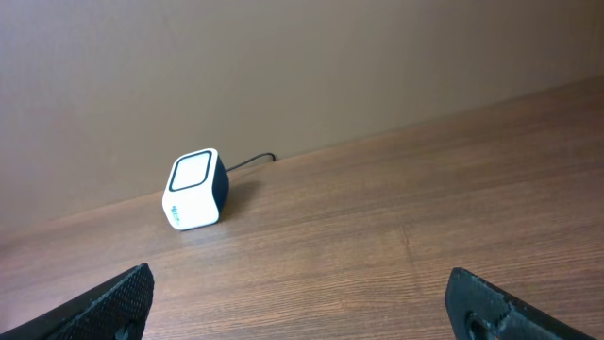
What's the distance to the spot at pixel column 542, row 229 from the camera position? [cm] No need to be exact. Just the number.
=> 30
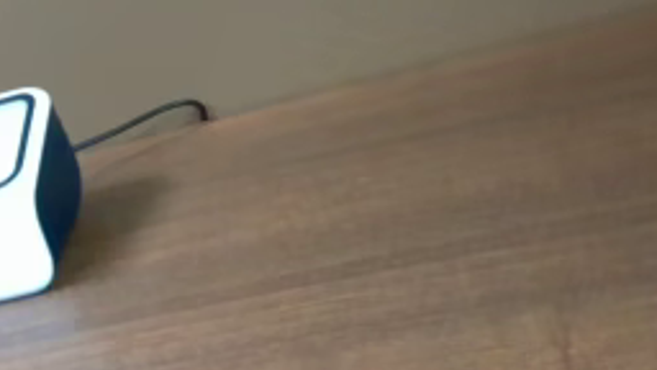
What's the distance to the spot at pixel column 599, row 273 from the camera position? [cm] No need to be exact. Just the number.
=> 38
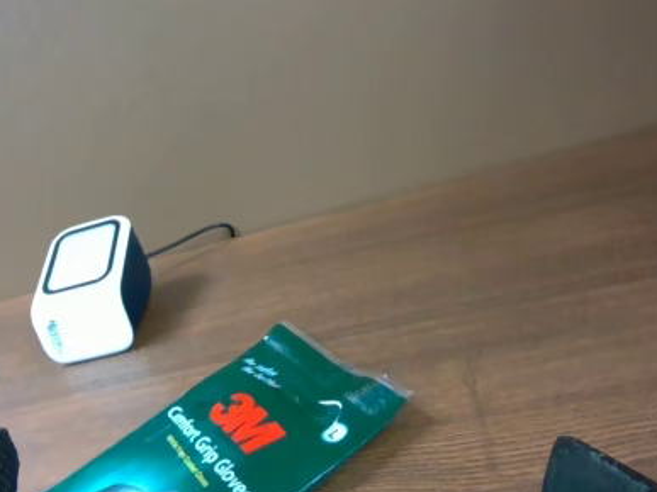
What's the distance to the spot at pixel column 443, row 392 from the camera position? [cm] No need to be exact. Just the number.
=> 34
